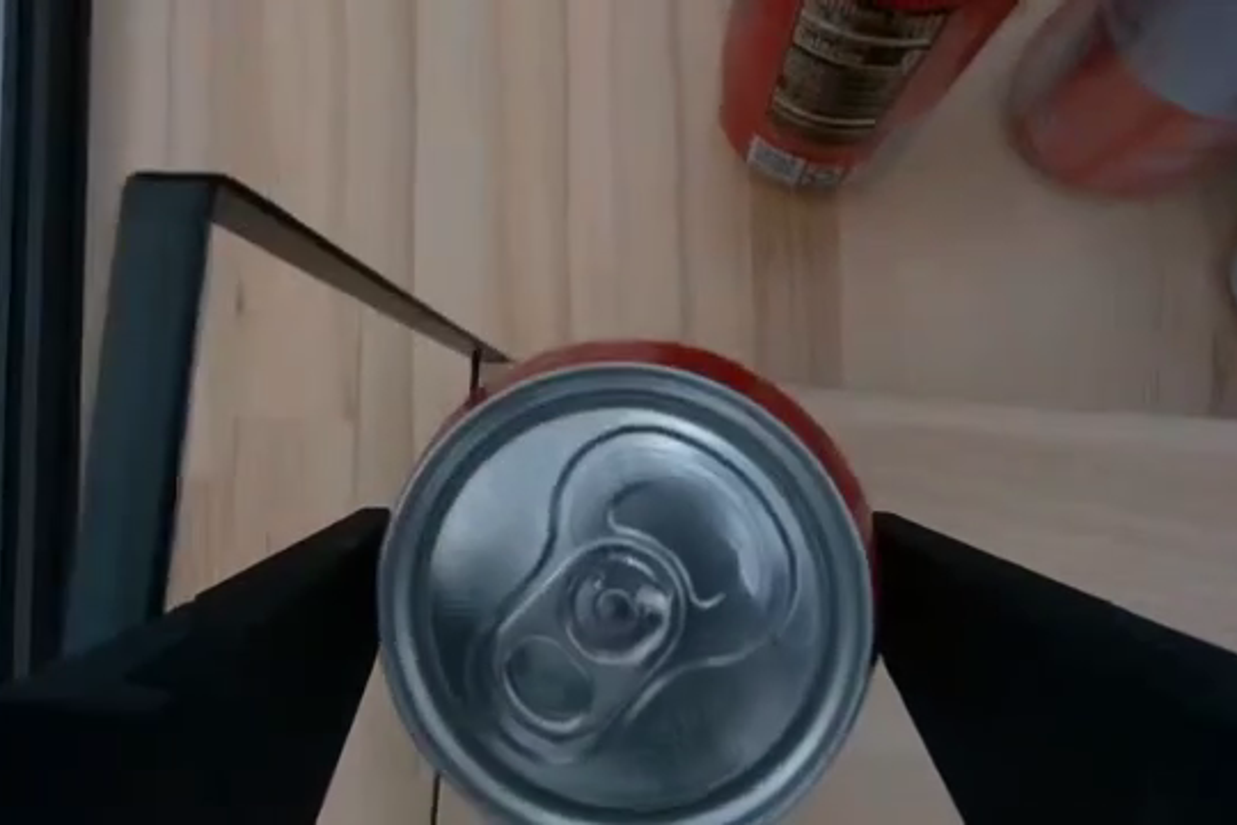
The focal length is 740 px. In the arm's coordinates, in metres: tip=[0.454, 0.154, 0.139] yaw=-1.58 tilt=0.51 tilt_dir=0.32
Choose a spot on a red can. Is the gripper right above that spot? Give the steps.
Red can: pixel (631, 608)
Where the gripper would land: (635, 549)
Error right in the picture ≈ 0.001 m
Error up in the picture ≈ -0.006 m
Picture right, in the arm's axes = (cos(yaw), sin(yaw)) = (cos(-1.58), sin(-1.58)) = (-0.009, -1.000)
Picture up, in the arm's axes = (-sin(yaw), cos(yaw)) = (1.000, -0.009)
Move = error right * picture right + error up * picture up = 0.001 * (-0.009, -1.000) + (-0.006) * (1.000, -0.009) = (-0.006, -0.001) m
Target = tip + move = (0.454, 0.154) + (-0.006, -0.001) = (0.448, 0.153) m
Distance to move = sqrt((-0.006)^2 + (-0.001)^2) = 0.006 m
Lined up (within 0.02 m)? 0.006 < 0.02, so yes
